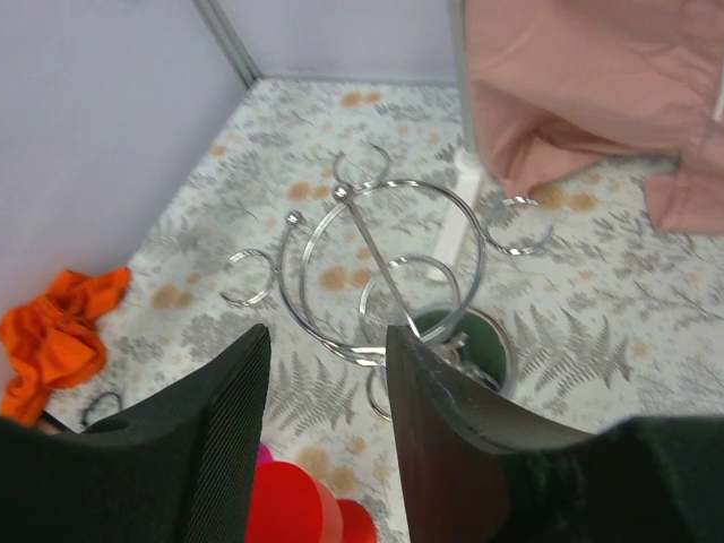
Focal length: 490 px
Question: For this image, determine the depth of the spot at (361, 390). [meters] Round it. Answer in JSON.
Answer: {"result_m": 0.56}

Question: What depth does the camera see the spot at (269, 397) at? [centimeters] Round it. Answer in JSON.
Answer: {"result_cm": 59}

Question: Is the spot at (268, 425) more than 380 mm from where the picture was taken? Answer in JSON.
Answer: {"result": true}

